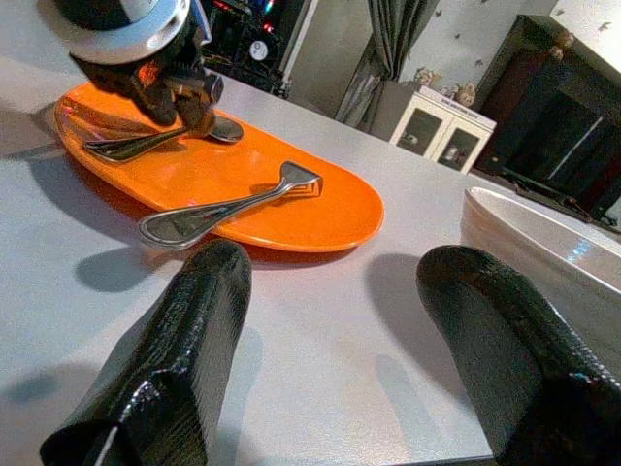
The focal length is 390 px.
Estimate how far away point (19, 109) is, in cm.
22.9
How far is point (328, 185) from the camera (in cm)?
32.6
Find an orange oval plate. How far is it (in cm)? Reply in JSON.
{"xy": [186, 172], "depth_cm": 24.4}
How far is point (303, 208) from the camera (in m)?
0.266
